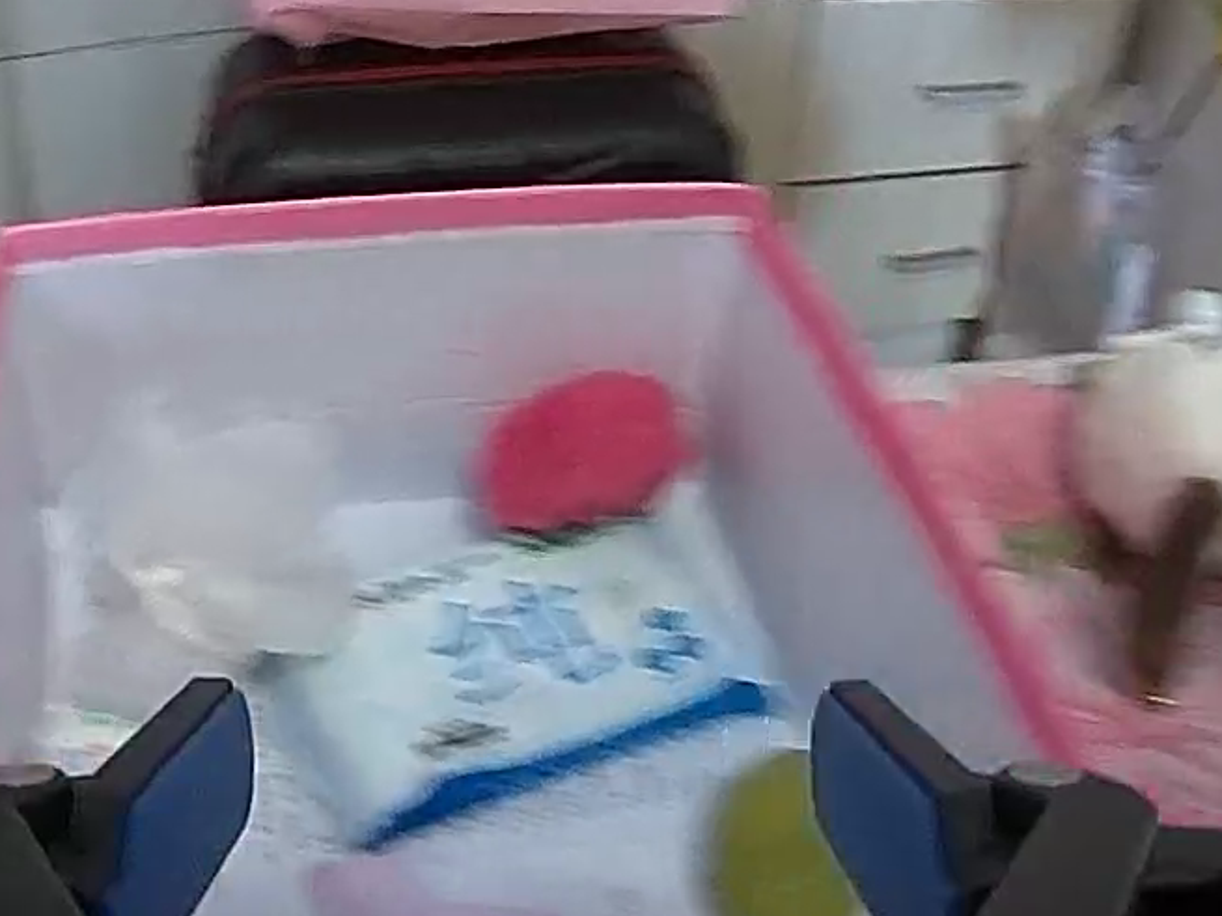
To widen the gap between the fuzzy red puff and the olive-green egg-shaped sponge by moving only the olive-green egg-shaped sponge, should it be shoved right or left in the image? Right
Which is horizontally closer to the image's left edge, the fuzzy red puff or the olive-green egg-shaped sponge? The fuzzy red puff
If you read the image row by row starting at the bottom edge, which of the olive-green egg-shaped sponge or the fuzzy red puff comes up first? The olive-green egg-shaped sponge
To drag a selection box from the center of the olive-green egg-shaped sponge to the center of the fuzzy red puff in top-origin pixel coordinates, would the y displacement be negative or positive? Negative
